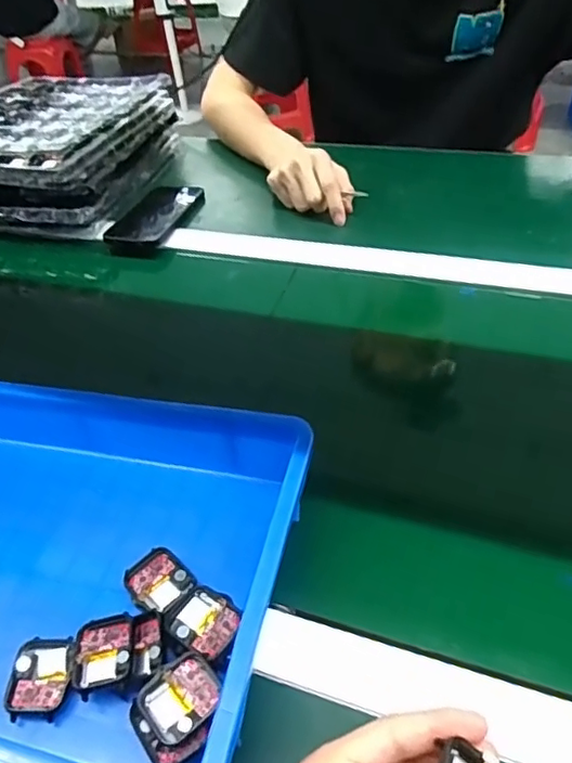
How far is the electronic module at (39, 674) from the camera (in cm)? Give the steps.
Endpoints: (39, 638), (40, 717)
Real size ≈ 4.7 cm
Apparent size = √((40 − 39)² + (717 − 638)²) = 79 px
Focal length ≈ 620 px
Depth = focal length × real size / apparent size = 620 × 4.7 / 79 = 36.9 cm
